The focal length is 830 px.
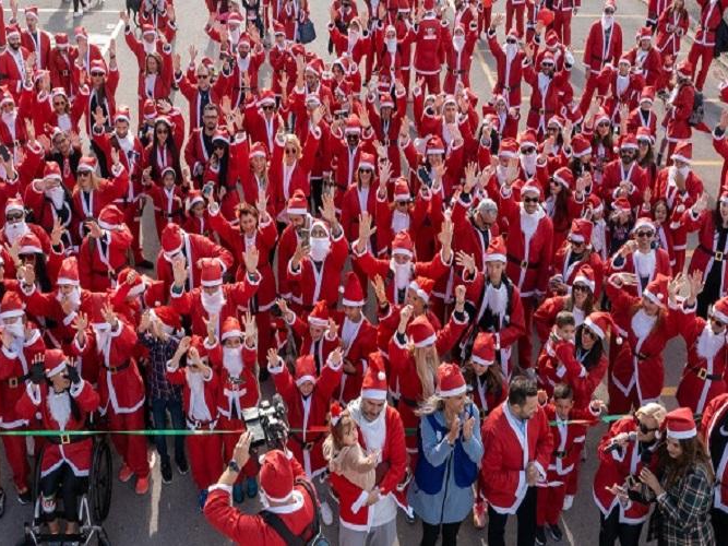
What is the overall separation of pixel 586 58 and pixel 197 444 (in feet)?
33.0

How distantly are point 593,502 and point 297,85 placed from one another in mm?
6571

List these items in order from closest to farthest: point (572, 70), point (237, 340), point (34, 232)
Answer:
point (237, 340) < point (34, 232) < point (572, 70)

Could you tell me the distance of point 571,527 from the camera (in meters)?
6.68

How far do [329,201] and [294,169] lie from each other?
1608mm

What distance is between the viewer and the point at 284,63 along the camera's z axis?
12.5 m

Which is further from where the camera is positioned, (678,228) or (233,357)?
(678,228)

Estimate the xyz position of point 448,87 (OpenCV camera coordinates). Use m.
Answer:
(1.42, -3.12, 14.02)

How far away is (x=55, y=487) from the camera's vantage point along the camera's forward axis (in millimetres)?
6097

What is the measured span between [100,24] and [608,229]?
13.6 metres

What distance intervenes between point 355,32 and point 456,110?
13.2 ft

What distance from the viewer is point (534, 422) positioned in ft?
17.7

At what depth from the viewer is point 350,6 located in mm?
14621

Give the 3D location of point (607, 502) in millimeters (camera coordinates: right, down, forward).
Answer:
(1674, 1580, 5703)

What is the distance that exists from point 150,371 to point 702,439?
415 cm

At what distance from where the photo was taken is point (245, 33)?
12.7m

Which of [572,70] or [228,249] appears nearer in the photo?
[228,249]

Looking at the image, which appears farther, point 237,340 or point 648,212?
point 648,212

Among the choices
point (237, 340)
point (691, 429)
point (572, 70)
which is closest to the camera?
point (691, 429)

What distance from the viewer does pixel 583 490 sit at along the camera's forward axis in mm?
7045

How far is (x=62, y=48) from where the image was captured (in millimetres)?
12217

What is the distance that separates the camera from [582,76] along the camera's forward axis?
16279 mm

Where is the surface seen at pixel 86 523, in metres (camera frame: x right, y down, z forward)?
(-2.04, 1.85, 6.16)
